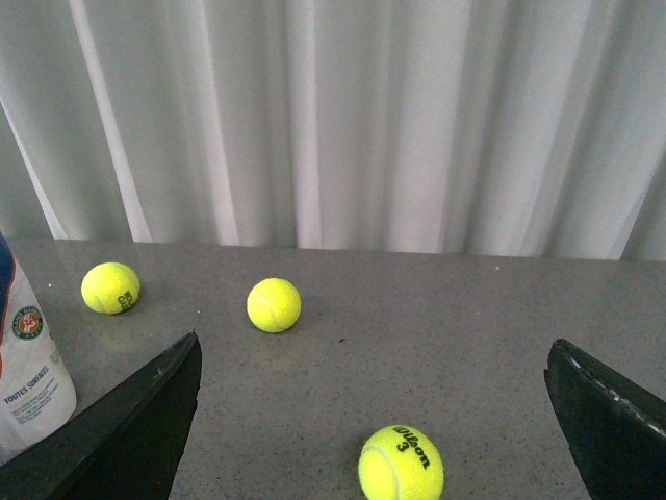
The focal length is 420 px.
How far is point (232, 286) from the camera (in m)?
0.61
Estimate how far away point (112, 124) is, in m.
0.59
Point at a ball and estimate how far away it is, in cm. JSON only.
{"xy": [401, 468], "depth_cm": 30.3}
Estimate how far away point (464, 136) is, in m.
0.62
